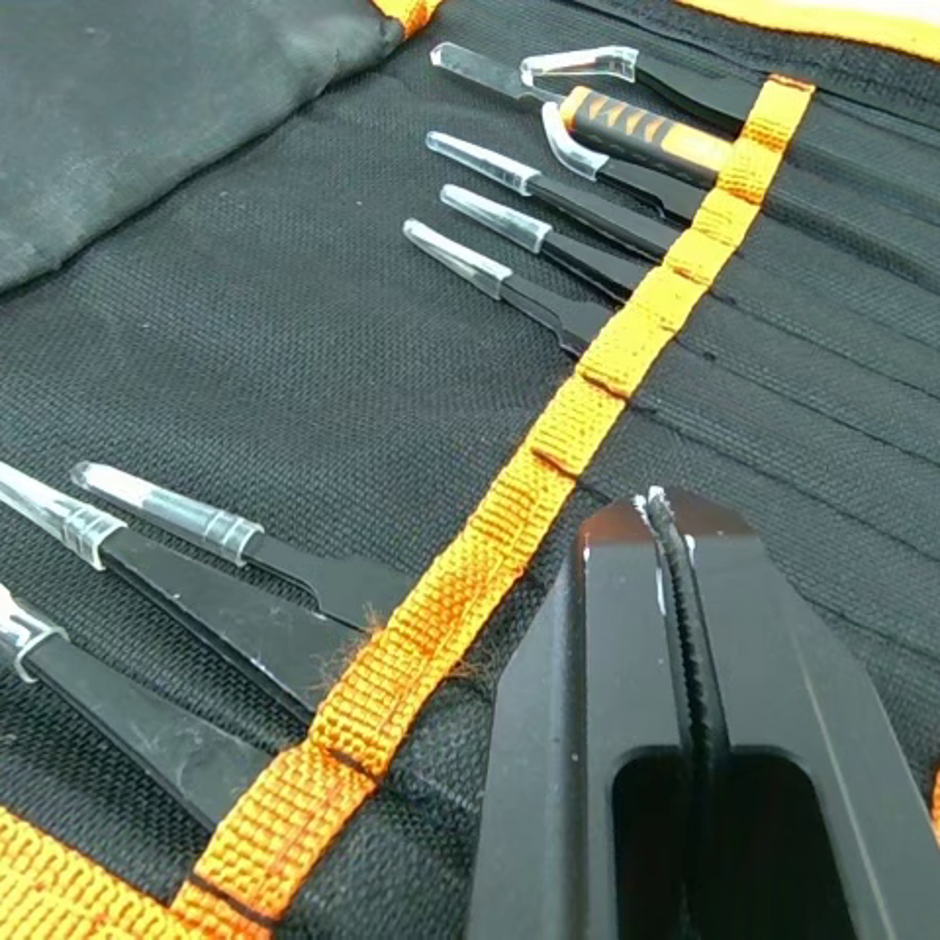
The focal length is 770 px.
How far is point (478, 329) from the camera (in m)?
0.14
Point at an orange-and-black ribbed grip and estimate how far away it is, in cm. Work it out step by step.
Location: (639, 136)
Edge pixels: (560, 107), (720, 165)
Span in the image = √((720 − 560)² + (165 − 107)²) = 170 px
Real span ≈ 3.7 cm
Depth = focal length × real span / span in the image = 770 × 3.7 / 170 = 16.8 cm
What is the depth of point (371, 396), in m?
0.12
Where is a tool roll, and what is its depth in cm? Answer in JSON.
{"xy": [194, 304], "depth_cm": 13.1}
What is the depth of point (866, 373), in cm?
13.2
